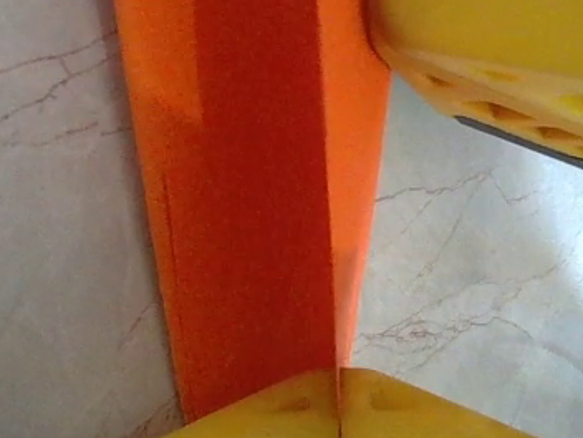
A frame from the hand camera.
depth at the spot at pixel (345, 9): 8.1 cm.
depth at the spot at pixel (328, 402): 8.1 cm.
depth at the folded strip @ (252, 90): 8.0 cm.
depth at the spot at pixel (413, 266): 13.2 cm.
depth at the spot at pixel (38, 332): 7.1 cm.
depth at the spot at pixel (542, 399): 19.8 cm.
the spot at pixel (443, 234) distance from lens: 14.3 cm.
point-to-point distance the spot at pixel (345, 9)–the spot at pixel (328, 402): 4.9 cm.
